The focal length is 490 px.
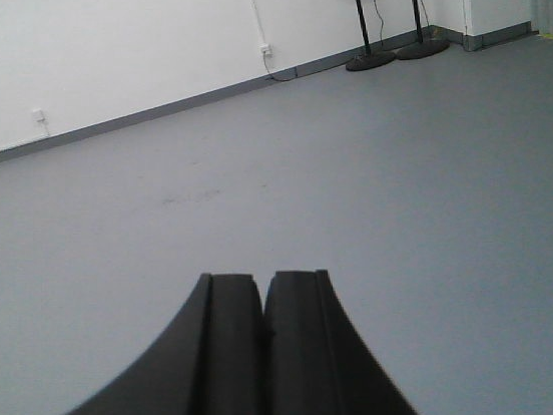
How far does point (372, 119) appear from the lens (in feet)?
8.939

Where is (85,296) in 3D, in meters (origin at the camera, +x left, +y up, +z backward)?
(0.718, -0.333, -1.880)

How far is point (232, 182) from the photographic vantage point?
246.5 centimetres

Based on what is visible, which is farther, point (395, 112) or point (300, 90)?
point (300, 90)

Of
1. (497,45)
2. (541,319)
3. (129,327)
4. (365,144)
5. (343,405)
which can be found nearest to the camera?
(343,405)

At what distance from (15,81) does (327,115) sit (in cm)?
260.6

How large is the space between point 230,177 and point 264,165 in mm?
186

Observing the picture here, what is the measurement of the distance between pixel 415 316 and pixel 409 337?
7.9 centimetres

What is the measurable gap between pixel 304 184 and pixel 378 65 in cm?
180.8

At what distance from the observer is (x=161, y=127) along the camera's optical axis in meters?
3.783

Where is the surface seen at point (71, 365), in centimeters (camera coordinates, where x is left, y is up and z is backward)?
(62.6, -48.1, -153.8)

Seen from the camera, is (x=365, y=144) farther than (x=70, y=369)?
Yes

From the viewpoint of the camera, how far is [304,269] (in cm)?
159.3

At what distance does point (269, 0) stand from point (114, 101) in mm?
1495

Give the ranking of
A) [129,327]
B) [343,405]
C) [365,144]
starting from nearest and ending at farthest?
[343,405]
[129,327]
[365,144]

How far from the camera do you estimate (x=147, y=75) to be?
3944mm

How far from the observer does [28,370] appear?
1576 millimetres

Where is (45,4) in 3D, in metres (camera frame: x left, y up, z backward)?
(1.741, 1.532, -3.651)

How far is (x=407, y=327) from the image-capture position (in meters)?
1.316

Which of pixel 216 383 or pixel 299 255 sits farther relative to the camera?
pixel 299 255

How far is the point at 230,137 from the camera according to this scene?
309.9 centimetres

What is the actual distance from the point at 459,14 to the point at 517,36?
0.399 metres

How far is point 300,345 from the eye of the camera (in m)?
0.108
